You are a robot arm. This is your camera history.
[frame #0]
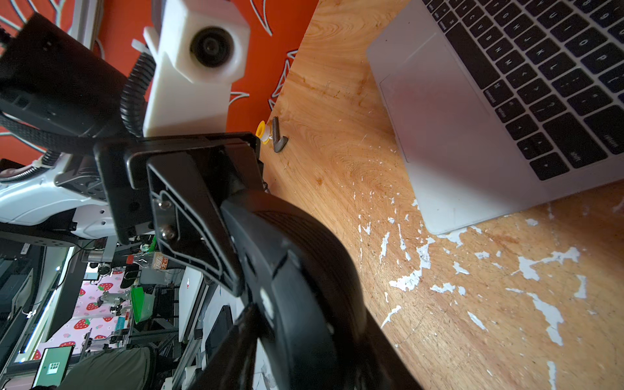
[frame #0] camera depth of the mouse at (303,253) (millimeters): 68
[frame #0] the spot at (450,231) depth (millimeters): 214
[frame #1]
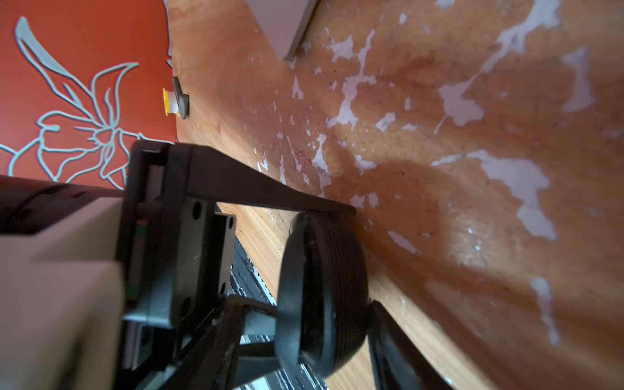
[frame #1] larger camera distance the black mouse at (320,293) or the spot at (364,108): spot at (364,108)
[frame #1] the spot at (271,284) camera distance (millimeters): 225
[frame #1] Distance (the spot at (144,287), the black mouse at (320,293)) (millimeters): 71
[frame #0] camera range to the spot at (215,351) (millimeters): 69
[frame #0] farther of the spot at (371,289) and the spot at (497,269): spot at (371,289)
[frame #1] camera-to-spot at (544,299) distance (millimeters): 68
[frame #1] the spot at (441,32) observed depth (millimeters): 80
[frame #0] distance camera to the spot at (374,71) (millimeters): 343
